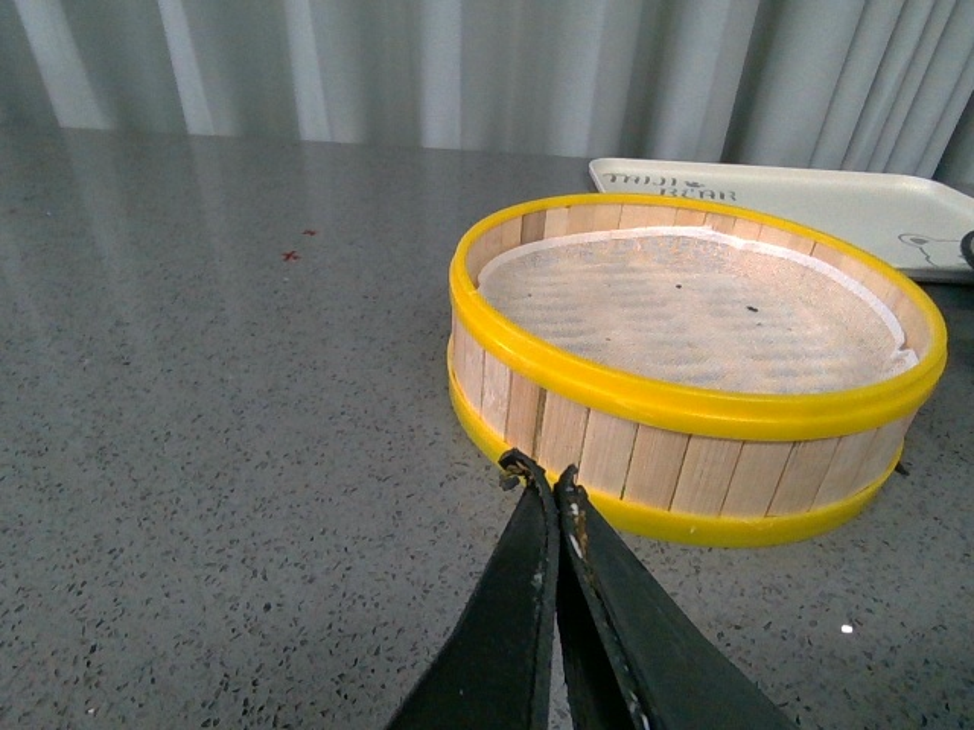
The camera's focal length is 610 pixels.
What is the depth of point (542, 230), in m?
0.36
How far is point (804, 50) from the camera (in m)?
0.64
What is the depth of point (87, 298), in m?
0.37
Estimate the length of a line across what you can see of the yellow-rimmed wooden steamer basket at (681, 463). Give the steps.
Physical size ≈ 17.8 cm
Edges: (452, 334), (918, 406)
Size in the image = √((918 − 452)² + (406 − 334)²) = 472 px
